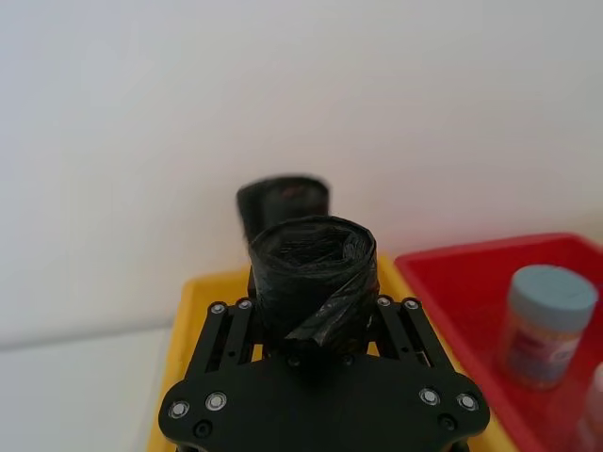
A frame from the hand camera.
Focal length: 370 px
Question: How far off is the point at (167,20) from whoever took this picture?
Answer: 25 centimetres

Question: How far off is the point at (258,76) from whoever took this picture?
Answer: 28 centimetres

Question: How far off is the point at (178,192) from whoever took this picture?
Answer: 31 centimetres

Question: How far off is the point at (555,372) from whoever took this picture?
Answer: 26 centimetres

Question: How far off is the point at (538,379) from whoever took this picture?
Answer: 27 centimetres

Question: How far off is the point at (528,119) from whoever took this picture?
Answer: 33 centimetres

